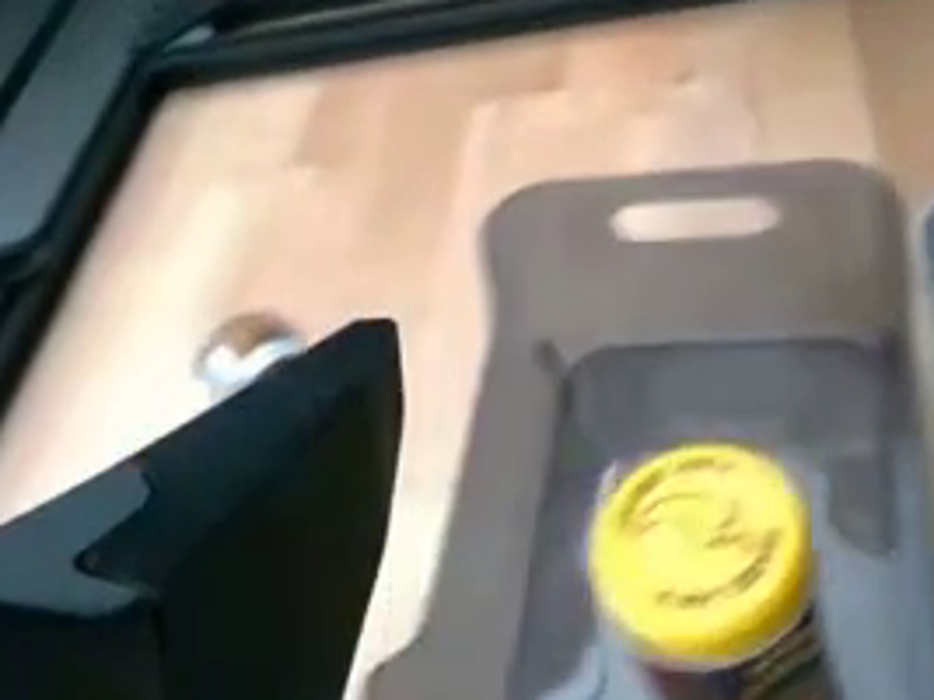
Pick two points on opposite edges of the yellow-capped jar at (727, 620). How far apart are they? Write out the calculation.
Real span ~ 4.1 cm
Opposite edges: (628, 637), (814, 607)
Span in the image = sqrt((814 - 628)**2 + (637 - 607)**2) = 188 px
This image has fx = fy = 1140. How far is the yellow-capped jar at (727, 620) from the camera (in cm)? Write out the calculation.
Depth = focal length * real span / span in the image = 1140 * 4.1 / 188 = 24.9 cm
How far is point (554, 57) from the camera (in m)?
0.587
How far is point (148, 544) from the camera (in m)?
0.063
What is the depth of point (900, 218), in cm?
34.7
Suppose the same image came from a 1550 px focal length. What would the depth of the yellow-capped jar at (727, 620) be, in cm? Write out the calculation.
Depth = focal length * real span / span in the image = 1550 * 4.1 / 188 = 33.8 cm
